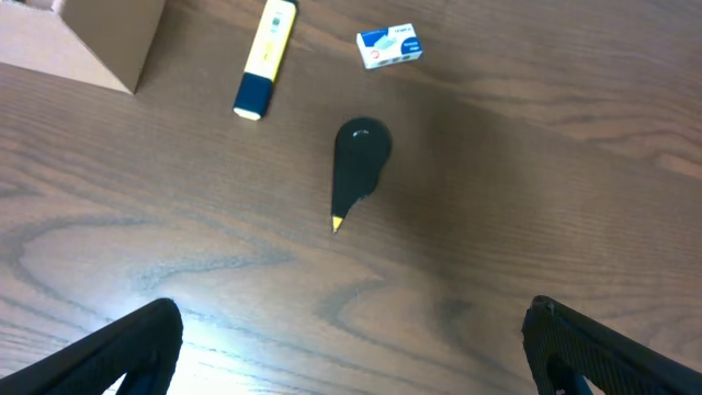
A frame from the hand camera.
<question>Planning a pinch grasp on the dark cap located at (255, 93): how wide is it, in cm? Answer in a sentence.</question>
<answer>The width of the dark cap located at (255, 93) is 2.5 centimetres.</answer>
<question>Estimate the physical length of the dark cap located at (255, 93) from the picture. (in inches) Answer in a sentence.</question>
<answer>Measured along its longest side, the dark cap located at (255, 93) is about 1.4 inches.</answer>
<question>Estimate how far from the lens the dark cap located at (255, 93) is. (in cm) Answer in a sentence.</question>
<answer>Seen from the camera, the dark cap located at (255, 93) lies at a depth of 28.8 centimetres.</answer>
